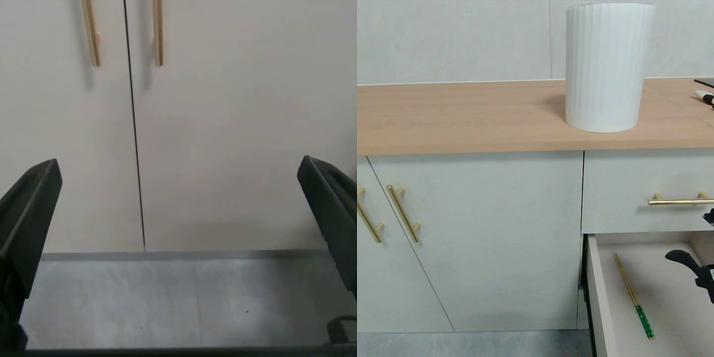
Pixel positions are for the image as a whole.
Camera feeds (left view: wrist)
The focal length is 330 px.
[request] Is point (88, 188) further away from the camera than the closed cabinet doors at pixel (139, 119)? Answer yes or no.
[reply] Yes.
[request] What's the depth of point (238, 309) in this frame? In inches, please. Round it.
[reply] About 30 inches from the camera.
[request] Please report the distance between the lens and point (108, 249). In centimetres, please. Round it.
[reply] Close to 72 centimetres.
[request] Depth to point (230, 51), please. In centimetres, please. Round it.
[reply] About 42 centimetres.
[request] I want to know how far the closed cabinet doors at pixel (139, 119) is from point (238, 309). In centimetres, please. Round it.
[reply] Looks like 53 centimetres.
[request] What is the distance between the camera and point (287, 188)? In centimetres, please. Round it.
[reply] About 62 centimetres.
